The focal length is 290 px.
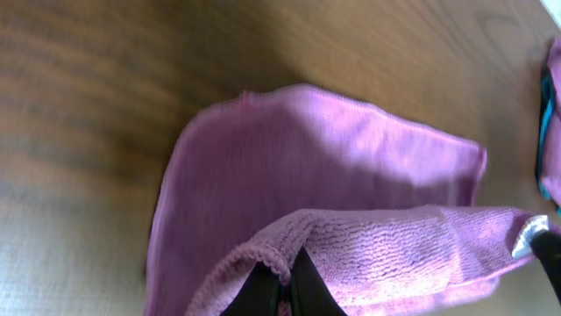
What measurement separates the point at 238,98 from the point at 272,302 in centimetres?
12.0

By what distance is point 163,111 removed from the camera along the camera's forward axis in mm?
138

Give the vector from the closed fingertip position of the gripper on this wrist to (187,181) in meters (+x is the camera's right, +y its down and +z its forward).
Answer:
(-0.047, -0.022, 0.048)

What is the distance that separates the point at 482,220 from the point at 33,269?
0.871ft

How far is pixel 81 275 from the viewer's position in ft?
0.404

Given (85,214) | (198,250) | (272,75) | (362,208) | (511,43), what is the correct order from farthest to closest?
(511,43) → (362,208) → (272,75) → (198,250) → (85,214)

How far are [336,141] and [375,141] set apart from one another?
0.041 meters

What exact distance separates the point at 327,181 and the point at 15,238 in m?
0.159

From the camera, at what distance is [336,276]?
127 mm

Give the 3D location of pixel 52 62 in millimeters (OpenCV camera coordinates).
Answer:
(-95, -39, 115)

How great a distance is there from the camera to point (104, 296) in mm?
128

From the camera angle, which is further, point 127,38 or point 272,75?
point 272,75

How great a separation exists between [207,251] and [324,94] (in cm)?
12.1

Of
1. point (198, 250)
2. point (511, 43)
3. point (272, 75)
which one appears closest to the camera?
point (198, 250)

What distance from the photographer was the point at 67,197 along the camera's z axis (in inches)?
4.72

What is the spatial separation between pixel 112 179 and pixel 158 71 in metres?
0.055

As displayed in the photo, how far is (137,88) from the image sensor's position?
132mm

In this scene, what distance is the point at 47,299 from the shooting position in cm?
11.7

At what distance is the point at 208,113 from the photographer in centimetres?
15.0

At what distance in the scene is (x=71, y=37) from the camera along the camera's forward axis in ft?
0.388

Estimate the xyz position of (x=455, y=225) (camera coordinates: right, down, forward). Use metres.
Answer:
(0.114, 0.044, 0.187)

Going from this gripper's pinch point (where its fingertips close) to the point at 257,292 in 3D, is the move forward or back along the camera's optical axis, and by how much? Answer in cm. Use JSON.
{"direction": "back", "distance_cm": 3.3}

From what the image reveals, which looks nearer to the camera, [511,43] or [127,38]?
[127,38]

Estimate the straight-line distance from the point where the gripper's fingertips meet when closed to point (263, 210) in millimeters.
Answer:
72

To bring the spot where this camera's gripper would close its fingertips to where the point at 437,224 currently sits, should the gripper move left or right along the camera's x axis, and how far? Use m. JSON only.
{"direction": "right", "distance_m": 0.094}

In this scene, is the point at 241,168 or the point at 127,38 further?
the point at 241,168

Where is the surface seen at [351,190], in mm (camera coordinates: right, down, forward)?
(49, 23, 205)
